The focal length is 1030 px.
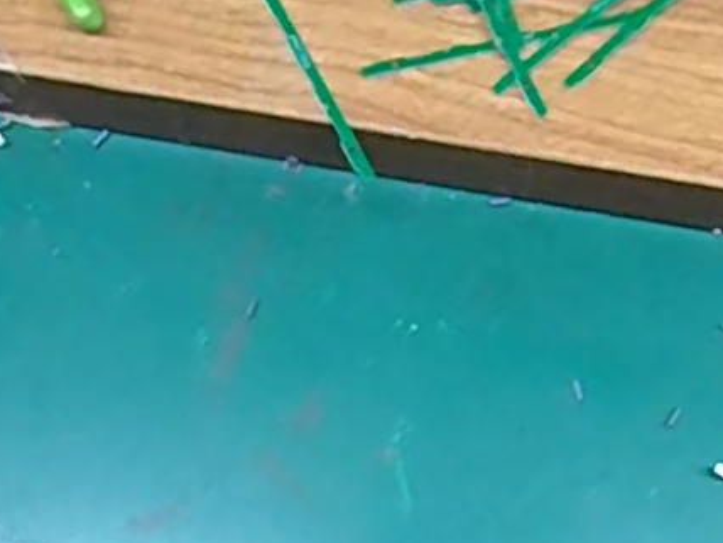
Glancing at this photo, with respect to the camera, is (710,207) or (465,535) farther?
(710,207)

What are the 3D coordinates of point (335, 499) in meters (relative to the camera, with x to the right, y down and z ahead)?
(-0.007, 0.062, 0.278)

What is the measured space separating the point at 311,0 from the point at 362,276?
3.17 inches

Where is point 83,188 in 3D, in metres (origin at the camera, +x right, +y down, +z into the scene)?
(-0.083, -0.024, 0.317)

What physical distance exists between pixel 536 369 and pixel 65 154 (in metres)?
0.155

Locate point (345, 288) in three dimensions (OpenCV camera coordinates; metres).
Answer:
(-0.005, 0.005, 0.301)

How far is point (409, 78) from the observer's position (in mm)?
295

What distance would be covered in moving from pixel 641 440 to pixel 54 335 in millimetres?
168

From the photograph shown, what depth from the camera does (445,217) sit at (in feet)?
1.006

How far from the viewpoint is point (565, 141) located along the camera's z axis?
285mm

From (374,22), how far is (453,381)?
10.4cm

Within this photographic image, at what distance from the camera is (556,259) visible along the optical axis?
0.980 feet

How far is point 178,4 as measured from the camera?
307 millimetres

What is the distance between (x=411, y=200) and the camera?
309mm

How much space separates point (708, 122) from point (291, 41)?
4.66 inches

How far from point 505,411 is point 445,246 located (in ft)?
0.173

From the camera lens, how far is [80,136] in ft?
1.057

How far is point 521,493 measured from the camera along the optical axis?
0.276m

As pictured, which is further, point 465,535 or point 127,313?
point 127,313

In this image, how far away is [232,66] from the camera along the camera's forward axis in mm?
298
